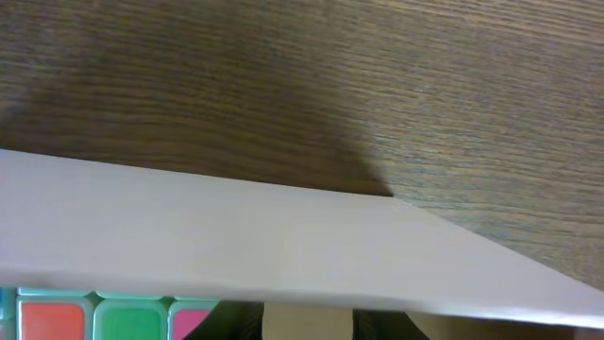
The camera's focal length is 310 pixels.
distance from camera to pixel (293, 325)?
It's roughly 148 mm from the lens.
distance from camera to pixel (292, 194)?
It's roughly 124 mm from the lens.
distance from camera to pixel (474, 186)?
It's roughly 154 mm from the lens.
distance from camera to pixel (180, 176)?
It's roughly 127 mm from the lens.
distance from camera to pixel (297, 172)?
It's roughly 142 mm from the lens.
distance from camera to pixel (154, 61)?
It's roughly 130 mm from the lens.
